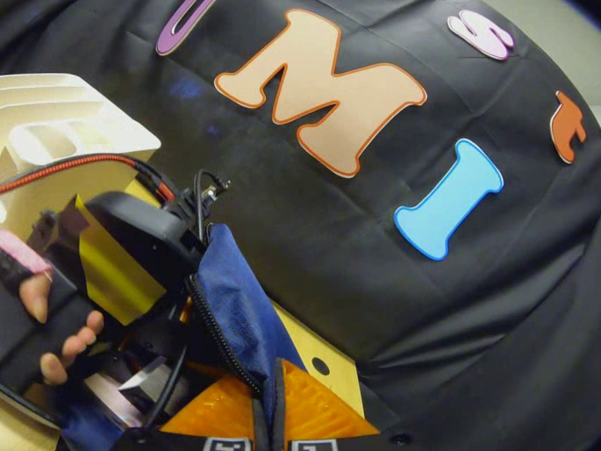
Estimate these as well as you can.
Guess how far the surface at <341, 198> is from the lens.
22.2 inches
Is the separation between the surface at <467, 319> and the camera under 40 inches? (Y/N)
Y
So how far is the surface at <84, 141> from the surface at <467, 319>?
34.5 inches
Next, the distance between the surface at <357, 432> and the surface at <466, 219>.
23.4 inches
